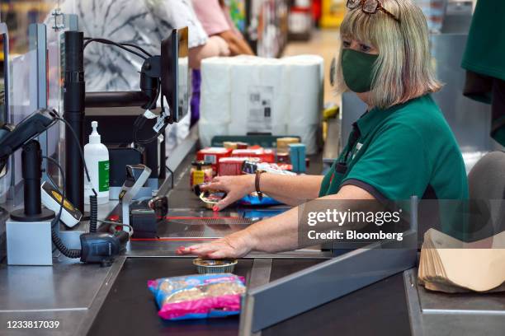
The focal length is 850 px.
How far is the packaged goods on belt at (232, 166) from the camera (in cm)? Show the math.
Opposite edges: (218, 160), (248, 159)
True span ~ 12.0 cm
Span in the image = sqrt((248 - 218)**2 + (160 - 159)**2) = 30 px
Distance from the camera = focal length * true span / span in the image = 850 * 12.0 / 30 = 340.0 cm
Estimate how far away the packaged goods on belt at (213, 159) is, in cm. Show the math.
Opposite edges: (196, 155), (217, 169)
True span ~ 10.9 cm
Span in the image = sqrt((217 - 196)**2 + (169 - 155)**2) = 25 px
Distance from the camera = focal length * true span / span in the image = 850 * 10.9 / 25 = 370.6 cm
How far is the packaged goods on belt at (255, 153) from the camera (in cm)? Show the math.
Opposite edges: (231, 151), (275, 156)
True span ~ 19.0 cm
Span in the image = sqrt((275 - 231)**2 + (156 - 151)**2) = 44 px
Distance from the camera = focal length * true span / span in the image = 850 * 19.0 / 44 = 367.0 cm
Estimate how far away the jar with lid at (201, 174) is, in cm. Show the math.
Opposite edges: (200, 160), (200, 185)
True span ~ 10.1 cm
Span in the image = 185 - 160 = 25 px
Distance from the camera = focal length * true span / span in the image = 850 * 10.1 / 25 = 343.4 cm
